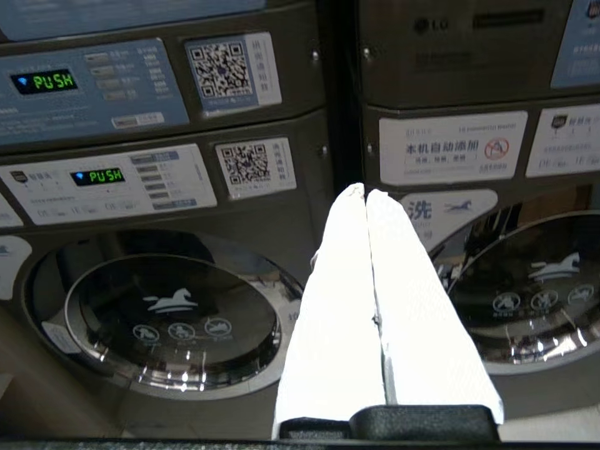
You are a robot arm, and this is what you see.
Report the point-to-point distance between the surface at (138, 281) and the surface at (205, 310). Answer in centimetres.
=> My estimate is 14.0 centimetres.
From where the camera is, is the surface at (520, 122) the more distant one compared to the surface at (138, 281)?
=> No.
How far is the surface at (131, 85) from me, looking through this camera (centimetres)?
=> The surface at (131, 85) sits about 51.5 centimetres away.
